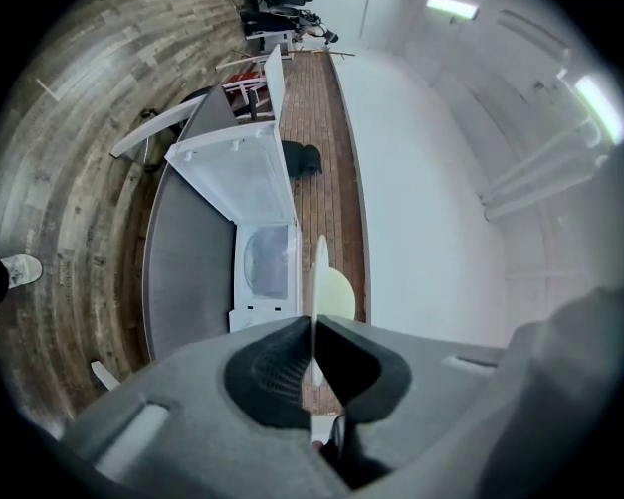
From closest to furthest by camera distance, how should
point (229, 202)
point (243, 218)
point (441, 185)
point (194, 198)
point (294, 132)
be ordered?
point (194, 198) → point (229, 202) → point (243, 218) → point (441, 185) → point (294, 132)

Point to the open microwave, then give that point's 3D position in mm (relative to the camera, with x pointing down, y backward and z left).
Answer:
(264, 259), at (41, -568, 186)

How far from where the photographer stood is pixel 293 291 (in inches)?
20.92

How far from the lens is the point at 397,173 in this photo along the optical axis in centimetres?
102.7

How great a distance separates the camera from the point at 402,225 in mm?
963

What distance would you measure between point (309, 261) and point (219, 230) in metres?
0.673

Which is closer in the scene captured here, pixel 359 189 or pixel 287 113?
pixel 359 189

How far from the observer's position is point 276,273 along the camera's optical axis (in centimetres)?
55.8

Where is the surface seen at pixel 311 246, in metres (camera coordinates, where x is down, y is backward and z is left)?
(-0.025, -1.072, 0.007)

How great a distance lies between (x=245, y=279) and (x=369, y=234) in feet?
2.580

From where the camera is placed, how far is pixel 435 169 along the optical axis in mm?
1052

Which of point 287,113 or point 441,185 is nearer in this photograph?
point 441,185

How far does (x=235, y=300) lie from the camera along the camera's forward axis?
52.4cm

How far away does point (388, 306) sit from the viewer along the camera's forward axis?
88.3 centimetres

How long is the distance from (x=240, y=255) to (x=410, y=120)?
207.4cm

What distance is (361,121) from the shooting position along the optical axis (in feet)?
3.644

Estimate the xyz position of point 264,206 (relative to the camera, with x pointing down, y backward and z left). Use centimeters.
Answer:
(-13.6, -44.9, 15.0)

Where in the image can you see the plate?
(318, 280)

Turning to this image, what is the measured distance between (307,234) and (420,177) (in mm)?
1081
